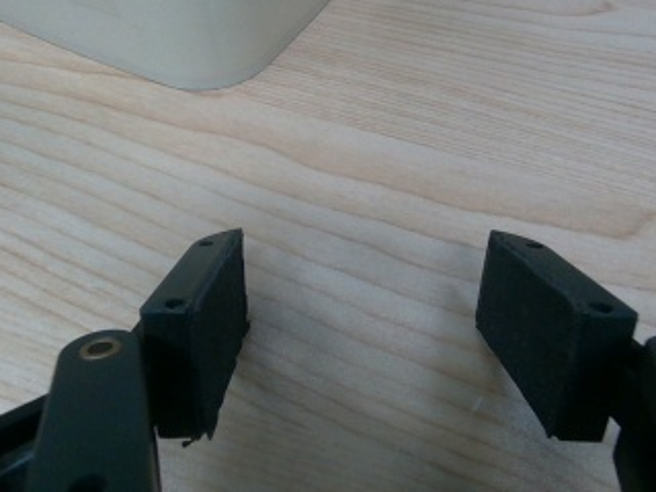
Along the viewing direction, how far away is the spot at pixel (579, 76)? ~0.152m.
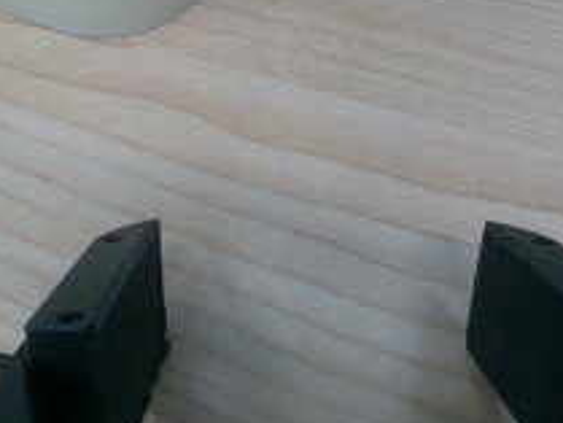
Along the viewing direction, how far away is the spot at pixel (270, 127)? ~0.136m.
